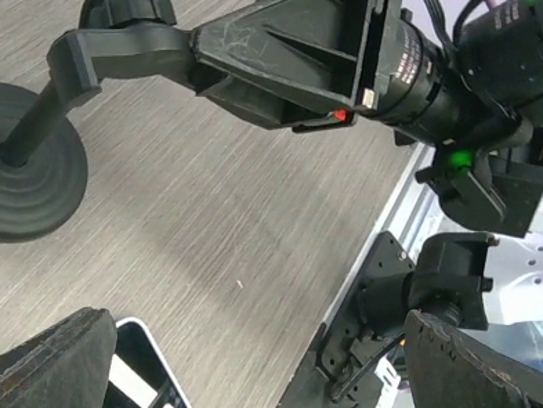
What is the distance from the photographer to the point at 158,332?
0.415 metres

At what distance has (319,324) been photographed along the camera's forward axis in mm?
531

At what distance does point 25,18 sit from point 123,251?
7.56 inches

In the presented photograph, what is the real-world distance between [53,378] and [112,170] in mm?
346

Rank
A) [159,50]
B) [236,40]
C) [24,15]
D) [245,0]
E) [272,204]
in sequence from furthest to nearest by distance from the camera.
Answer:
1. [245,0]
2. [272,204]
3. [24,15]
4. [236,40]
5. [159,50]

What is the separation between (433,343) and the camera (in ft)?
0.397

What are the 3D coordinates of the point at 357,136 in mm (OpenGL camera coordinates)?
(103, 80, -664)

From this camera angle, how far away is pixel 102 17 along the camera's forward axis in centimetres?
22.1

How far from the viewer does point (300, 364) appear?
0.498 metres

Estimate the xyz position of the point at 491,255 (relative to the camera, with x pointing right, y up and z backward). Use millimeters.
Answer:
(192, -45, -472)

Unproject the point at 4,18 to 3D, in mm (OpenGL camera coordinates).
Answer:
(-199, 137, -413)

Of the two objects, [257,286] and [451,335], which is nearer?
[451,335]

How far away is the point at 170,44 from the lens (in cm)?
22.4

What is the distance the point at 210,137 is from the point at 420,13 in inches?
12.99

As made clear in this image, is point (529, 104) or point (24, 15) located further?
point (24, 15)

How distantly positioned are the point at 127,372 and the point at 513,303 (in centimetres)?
31.8

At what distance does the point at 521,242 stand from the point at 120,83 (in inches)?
14.49

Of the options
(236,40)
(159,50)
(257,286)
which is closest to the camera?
(159,50)

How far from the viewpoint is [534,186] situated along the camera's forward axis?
1.118 feet

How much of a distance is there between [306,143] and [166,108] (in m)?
0.171

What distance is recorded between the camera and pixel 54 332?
115 millimetres

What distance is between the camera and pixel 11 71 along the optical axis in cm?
40.3

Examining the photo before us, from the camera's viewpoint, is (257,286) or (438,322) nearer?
(438,322)
